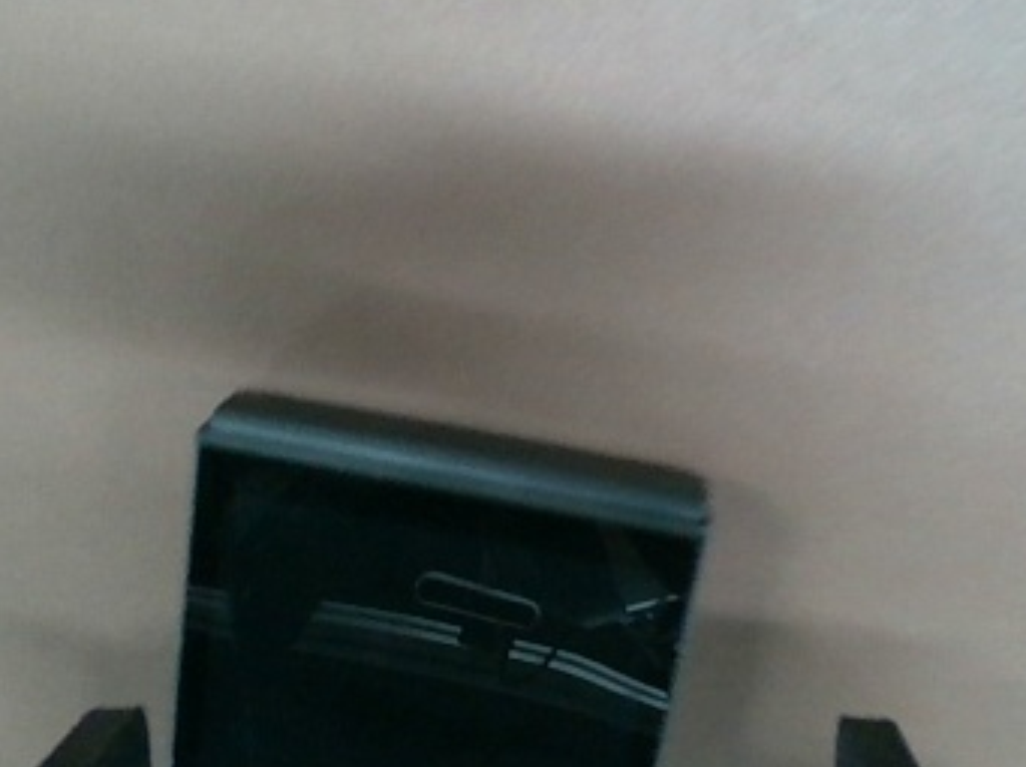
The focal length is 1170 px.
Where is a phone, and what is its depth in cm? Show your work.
Position in the image: (434, 615)
Opposite edges: (182, 655), (661, 745)
Size in the image = √((661 − 182)² + (745 − 655)²) = 487 px
Real size ≈ 7.0 cm
Distance from the camera = focal length × real size / size in the image = 1170 × 7.0 / 487 = 16.8 cm
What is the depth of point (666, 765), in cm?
18.2
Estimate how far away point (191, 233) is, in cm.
17.1
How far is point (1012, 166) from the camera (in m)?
0.16
